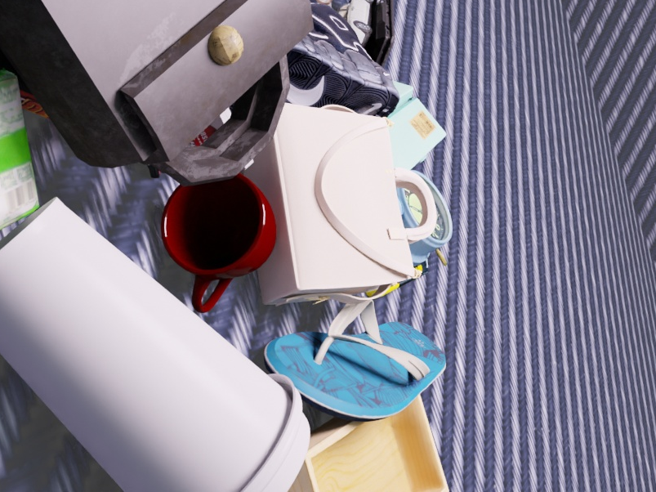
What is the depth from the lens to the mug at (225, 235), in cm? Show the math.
Edges: (175, 188), (224, 290)
Real span parallel to the image plane ≈ 9.5 cm
Apparent span = √((224 − 175)² + (290 − 188)²) = 113 px
Focal length ≈ 750 px
Distance from the camera = focal length × real span ÷ apparent span = 750 × 9.5 ÷ 113 = 63.1 cm
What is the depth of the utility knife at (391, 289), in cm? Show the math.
Edges: (368, 298), (428, 263)
Real span parallel to the image plane ≈ 8.6 cm
Apparent span = √((428 − 368)² + (298 − 263)²) = 69 px
Distance from the camera = focal length × real span ÷ apparent span = 750 × 8.6 ÷ 69 = 93.5 cm
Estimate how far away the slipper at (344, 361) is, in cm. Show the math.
Edges: (265, 348), (445, 366)
Real span parallel to the image plane ≈ 17.9 cm
Apparent span = √((445 − 265)² + (366 − 348)²) = 181 px
Distance from the camera = focal length × real span ÷ apparent span = 750 × 17.9 ÷ 181 = 74.2 cm
